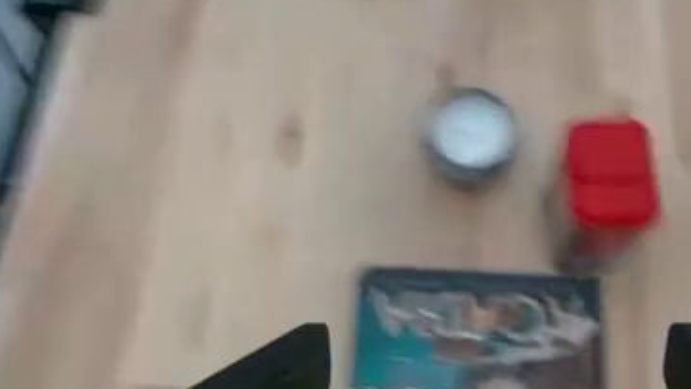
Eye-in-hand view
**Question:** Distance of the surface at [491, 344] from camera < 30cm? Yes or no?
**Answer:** No

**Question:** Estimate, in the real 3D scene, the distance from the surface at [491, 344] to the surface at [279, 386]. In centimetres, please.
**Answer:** 30.0cm

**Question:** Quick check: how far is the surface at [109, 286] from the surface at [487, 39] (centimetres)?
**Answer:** 30.8cm

